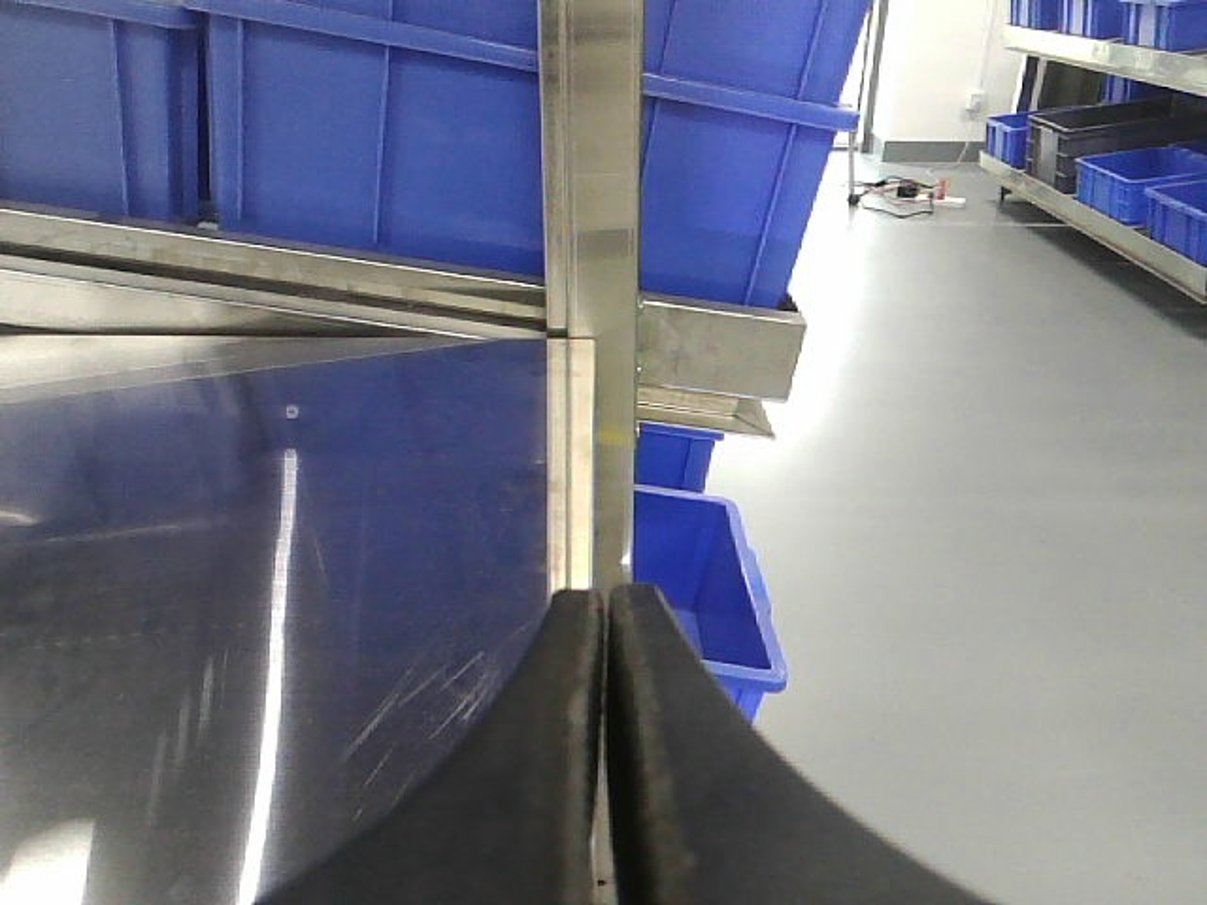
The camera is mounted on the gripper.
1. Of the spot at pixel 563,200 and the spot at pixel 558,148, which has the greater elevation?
The spot at pixel 558,148
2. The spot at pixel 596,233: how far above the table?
Approx. 2.9 inches
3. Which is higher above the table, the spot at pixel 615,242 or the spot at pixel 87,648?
The spot at pixel 615,242
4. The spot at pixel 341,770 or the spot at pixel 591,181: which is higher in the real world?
The spot at pixel 591,181
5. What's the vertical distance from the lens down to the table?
Approx. 8.8 inches
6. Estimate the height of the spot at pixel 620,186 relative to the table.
Approx. 4.2 inches
